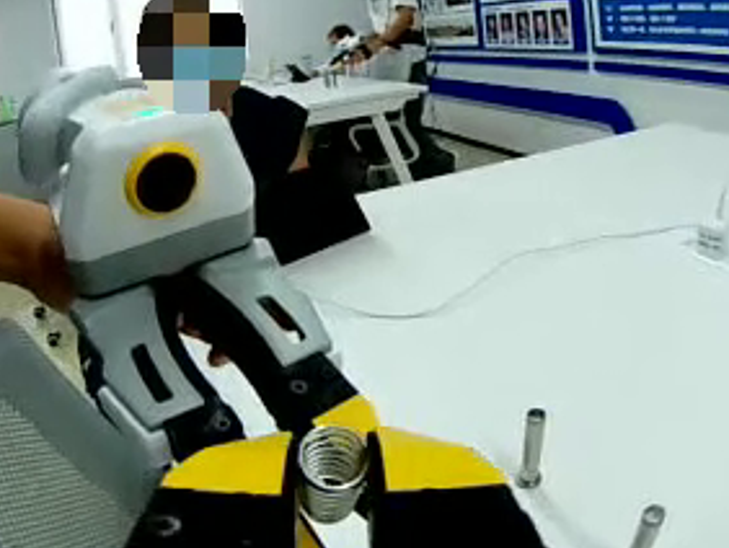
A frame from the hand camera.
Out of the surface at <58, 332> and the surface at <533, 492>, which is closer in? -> the surface at <533, 492>
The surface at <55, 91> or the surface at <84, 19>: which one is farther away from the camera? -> the surface at <84, 19>
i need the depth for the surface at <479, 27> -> 3.66 m
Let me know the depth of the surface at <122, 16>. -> 3.84 m
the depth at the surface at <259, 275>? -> 0.21 m
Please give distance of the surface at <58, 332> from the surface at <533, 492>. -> 2.29 m
